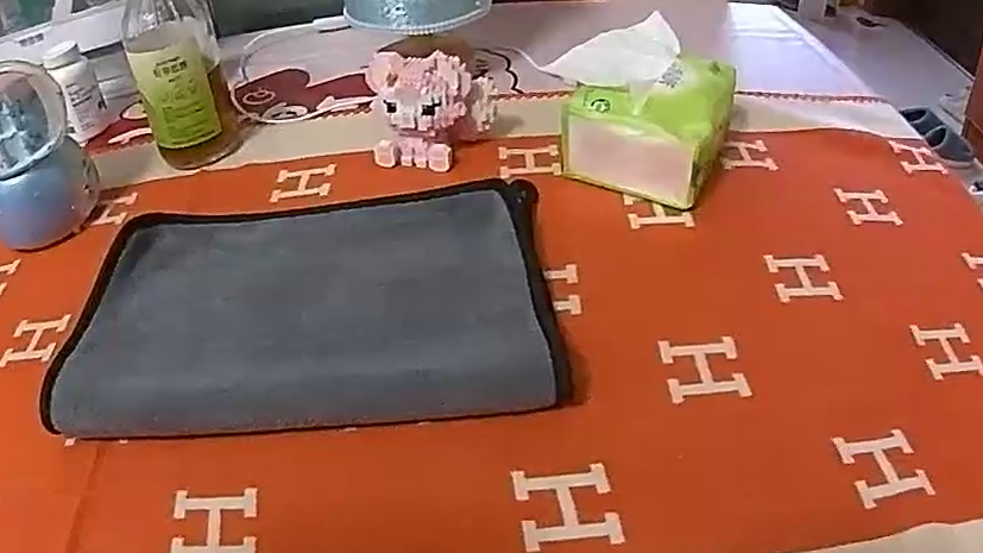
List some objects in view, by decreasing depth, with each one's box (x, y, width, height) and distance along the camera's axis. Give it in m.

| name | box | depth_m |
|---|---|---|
| pink toy figurine | [365, 50, 129, 122] | 0.502 |
| green tissue pack | [561, 55, 175, 154] | 0.450 |
| gray folded towel | [40, 181, 532, 258] | 0.419 |

